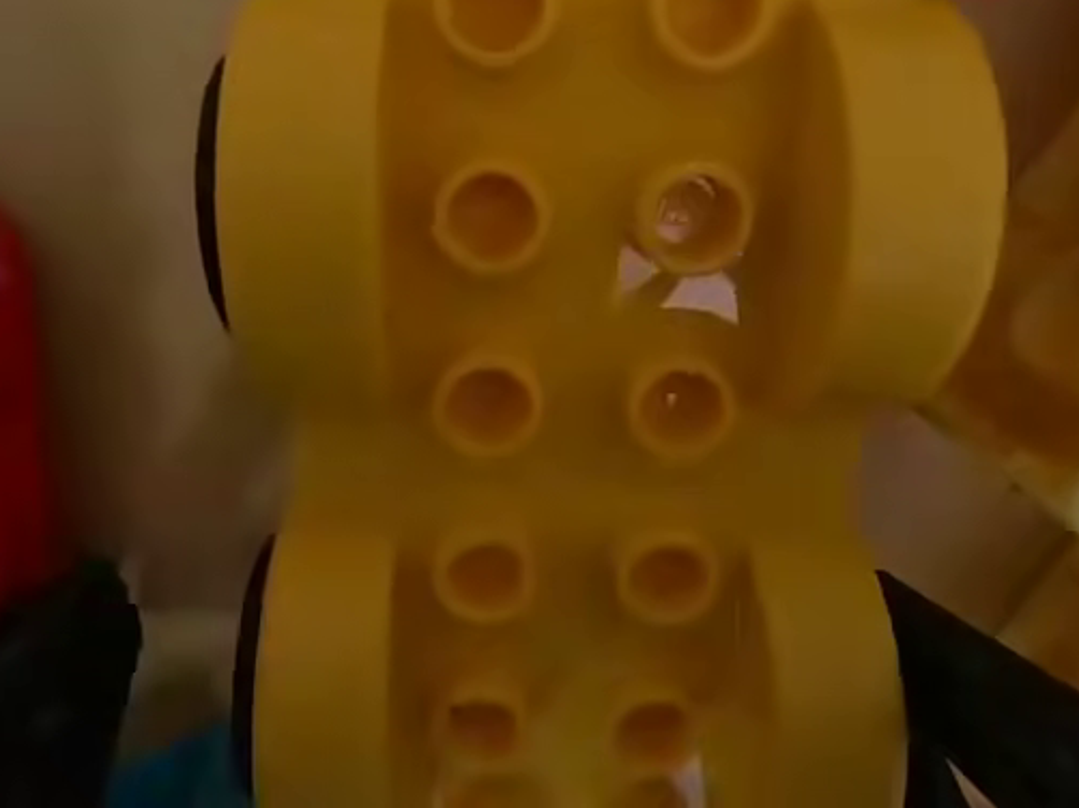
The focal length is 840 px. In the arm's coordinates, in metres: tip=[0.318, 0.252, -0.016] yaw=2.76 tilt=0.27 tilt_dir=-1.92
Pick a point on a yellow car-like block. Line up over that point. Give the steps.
Yellow car-like block: at (585, 316)
Spot straight below the gripper: (467, 607)
Error right in the image ≈ 0.010 m
Error up in the image ≈ 0.037 m
Image right, in the arm's axes = (cos(yaw), sin(yaw)) = (cos(2.76), sin(2.76)) = (-0.928, 0.372)
Image up, in the arm's axes = (-sin(yaw), cos(yaw)) = (-0.372, -0.928)
Move = error right · image right + error up · image up = 0.010 · (-0.928, 0.372) + 0.037 · (-0.372, -0.928) = (-0.023, -0.031) m
Target = tip + move = (0.318, 0.252) + (-0.023, -0.031) = (0.295, 0.221) m
Distance to move = √((-0.023)² + (-0.031)²) = 0.039 m
Lined up before moving (within 0.02 m)? 0.039 ≥ 0.02, so no
